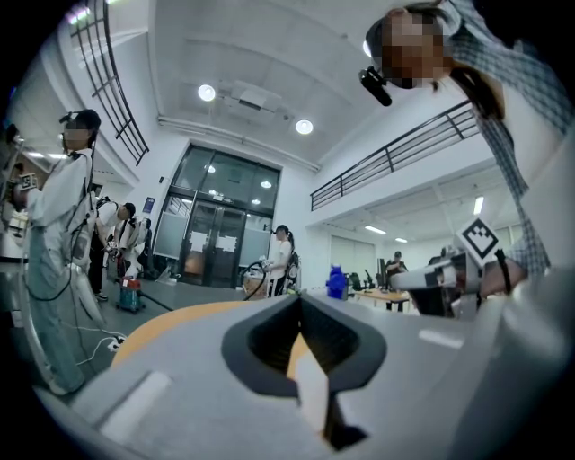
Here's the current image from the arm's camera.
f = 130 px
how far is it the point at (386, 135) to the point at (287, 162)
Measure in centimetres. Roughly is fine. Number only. 309
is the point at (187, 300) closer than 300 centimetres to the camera yep
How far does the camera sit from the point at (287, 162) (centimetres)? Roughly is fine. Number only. 441
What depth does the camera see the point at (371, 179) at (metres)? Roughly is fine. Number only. 2.63
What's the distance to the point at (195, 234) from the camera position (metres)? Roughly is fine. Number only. 3.03
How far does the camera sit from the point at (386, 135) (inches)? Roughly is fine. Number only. 93
